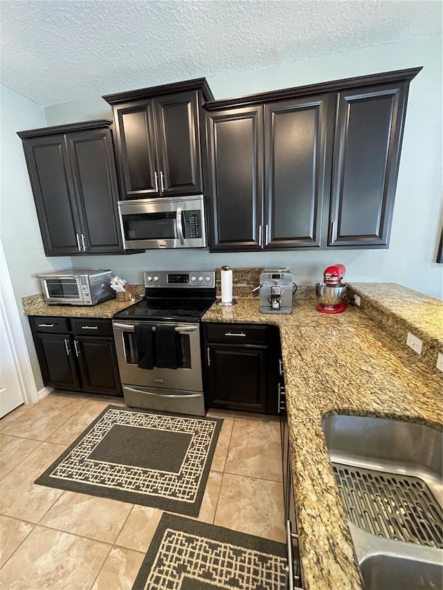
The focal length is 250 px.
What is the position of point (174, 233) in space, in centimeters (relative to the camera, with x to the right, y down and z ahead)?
(-39, -52, 208)

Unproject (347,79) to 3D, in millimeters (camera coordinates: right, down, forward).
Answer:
(835, -1427, 1636)

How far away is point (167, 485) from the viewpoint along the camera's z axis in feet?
5.30

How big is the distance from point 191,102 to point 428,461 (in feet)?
8.08

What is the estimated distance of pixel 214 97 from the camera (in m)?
2.15

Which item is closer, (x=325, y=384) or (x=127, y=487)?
(x=325, y=384)

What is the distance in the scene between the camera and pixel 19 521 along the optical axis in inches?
56.4

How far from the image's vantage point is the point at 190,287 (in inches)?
99.3

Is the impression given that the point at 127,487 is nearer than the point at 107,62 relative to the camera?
Yes

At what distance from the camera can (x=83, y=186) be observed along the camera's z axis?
226 cm

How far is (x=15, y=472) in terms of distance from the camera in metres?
1.74

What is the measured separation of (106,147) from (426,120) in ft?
8.39

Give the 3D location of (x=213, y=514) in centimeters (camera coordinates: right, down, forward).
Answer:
(-5, 128, 144)

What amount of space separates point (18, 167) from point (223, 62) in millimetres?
2043

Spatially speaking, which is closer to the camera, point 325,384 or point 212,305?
point 325,384

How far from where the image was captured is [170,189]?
2039mm

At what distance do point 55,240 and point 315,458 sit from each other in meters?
2.80

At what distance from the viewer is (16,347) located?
7.64 feet

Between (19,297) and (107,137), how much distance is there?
5.46 feet

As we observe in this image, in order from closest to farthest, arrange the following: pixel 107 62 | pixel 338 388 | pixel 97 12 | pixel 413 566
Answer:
1. pixel 413 566
2. pixel 338 388
3. pixel 97 12
4. pixel 107 62

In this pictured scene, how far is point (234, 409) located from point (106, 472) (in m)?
1.04

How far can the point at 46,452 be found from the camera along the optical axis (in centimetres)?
189

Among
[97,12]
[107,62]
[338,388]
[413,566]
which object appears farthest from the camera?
[107,62]
